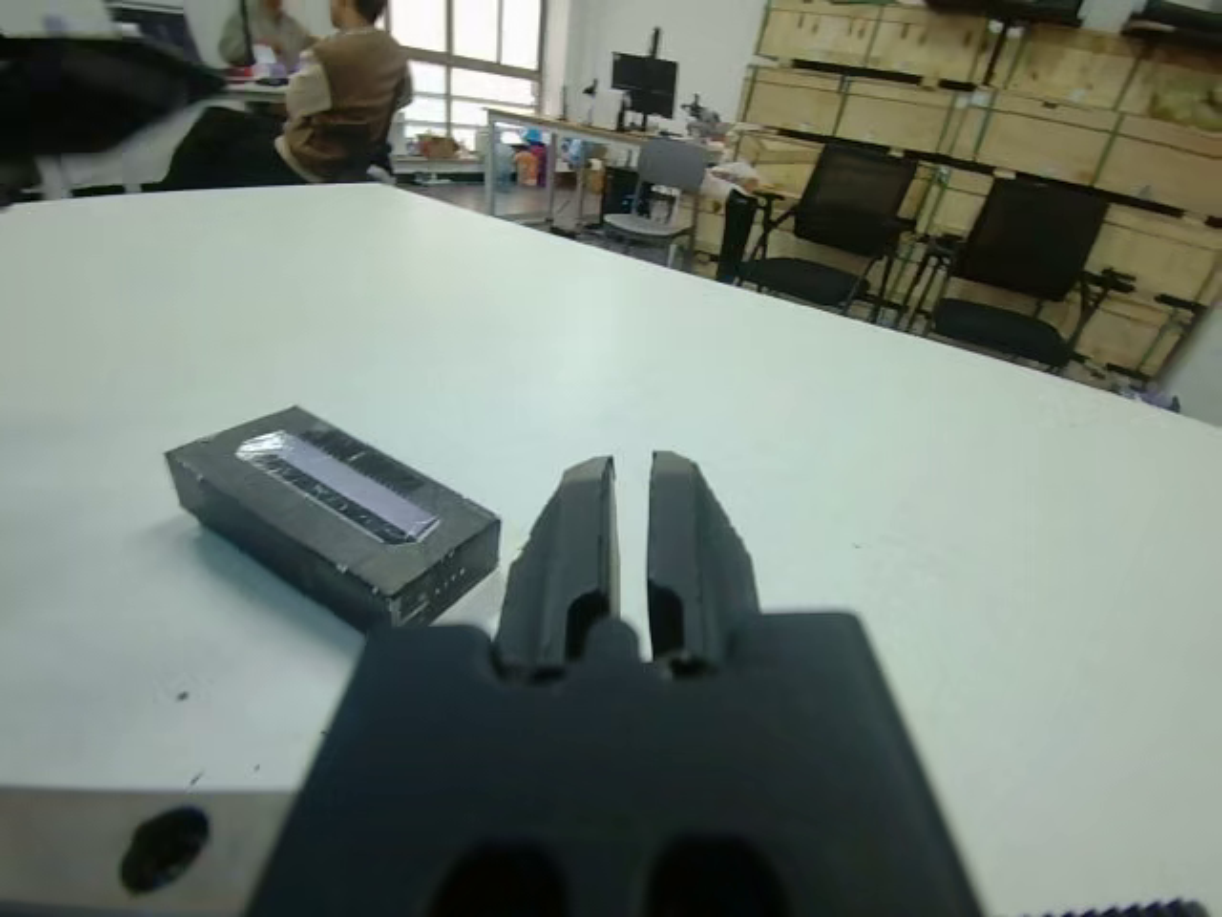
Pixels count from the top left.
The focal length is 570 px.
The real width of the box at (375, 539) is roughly 0.06 m.
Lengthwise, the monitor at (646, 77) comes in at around 0.42 m.
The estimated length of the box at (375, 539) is 0.12 m.
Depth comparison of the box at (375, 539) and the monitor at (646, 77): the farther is the monitor.
